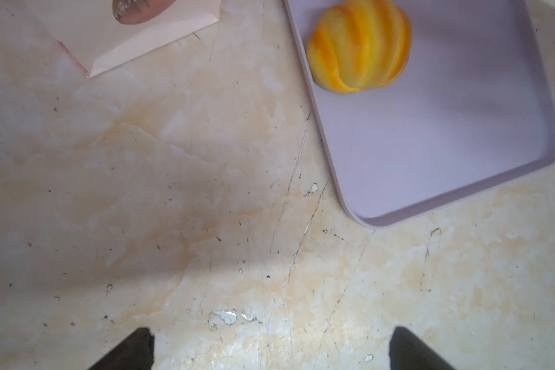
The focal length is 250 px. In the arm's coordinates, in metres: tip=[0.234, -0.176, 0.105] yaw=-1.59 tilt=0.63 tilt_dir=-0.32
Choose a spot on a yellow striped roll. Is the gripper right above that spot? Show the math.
Yellow striped roll: pixel (360, 41)
Going straight down, the gripper lands at: (241, 291)
Gap right in the picture ~ 0.079 m
Gap up in the picture ~ 0.170 m
Picture right, in the arm's axes = (cos(yaw), sin(yaw)) = (cos(-1.59), sin(-1.59)) = (-0.019, -1.000)
Picture up, in the arm's axes = (-sin(yaw), cos(yaw)) = (1.000, -0.019)
Move = gap right * picture right + gap up * picture up = 0.079 * (-0.019, -1.000) + 0.170 * (1.000, -0.019) = (0.168, -0.082) m
Target = tip + move = (0.234, -0.176) + (0.168, -0.082) = (0.402, -0.258) m
Length of the move = sqrt(0.168**2 + (-0.082)**2) = 0.187 m
Lined up (within 0.02 m)? 0.187 >= 0.02, so no
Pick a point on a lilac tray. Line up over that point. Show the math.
Lilac tray: pixel (425, 158)
Going straight down, the gripper lands at: (241, 291)
Gap right in the picture ~ 0.172 m
Gap up in the picture ~ 0.107 m
Picture right, in the arm's axes = (cos(yaw), sin(yaw)) = (cos(-1.59), sin(-1.59)) = (-0.019, -1.000)
Picture up, in the arm's axes = (-sin(yaw), cos(yaw)) = (1.000, -0.019)
Move = gap right * picture right + gap up * picture up = 0.172 * (-0.019, -1.000) + 0.107 * (1.000, -0.019) = (0.104, -0.174) m
Target = tip + move = (0.234, -0.176) + (0.104, -0.174) = (0.338, -0.350) m
Length of the move = sqrt(0.104**2 + (-0.174)**2) = 0.203 m
Already lined up (within 0.02 m)? 0.203 >= 0.02, so no
